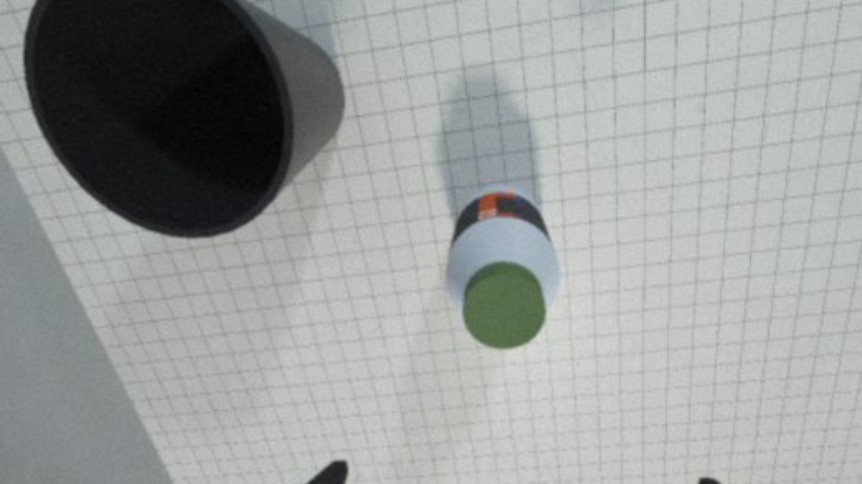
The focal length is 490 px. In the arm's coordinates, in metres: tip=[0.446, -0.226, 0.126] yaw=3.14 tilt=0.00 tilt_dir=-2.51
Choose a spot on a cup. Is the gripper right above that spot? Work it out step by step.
Cup: pixel (174, 93)
Where the gripper would land: (510, 339)
Offset right in the picture ≈ -0.142 m
Offset up in the picture ≈ 0.080 m
Picture right, in the arm's axes = (cos(yaw), sin(yaw)) = (cos(3.14), sin(3.14)) = (-1.000, 0.002)
Picture up, in the arm's axes = (-sin(yaw), cos(yaw)) = (-0.002, -1.000)
Move = offset right · picture right + offset up · picture up = -0.142 · (-1.000, 0.002) + 0.080 · (-0.002, -1.000) = (0.142, -0.080) m
New position = tip + move = (0.446, -0.226) + (0.142, -0.080) = (0.588, -0.306) m
Length of the move = √(0.142² + (-0.080)²) = 0.163 m
Lined up (within 0.02 m)? 0.163 ≥ 0.02, so no
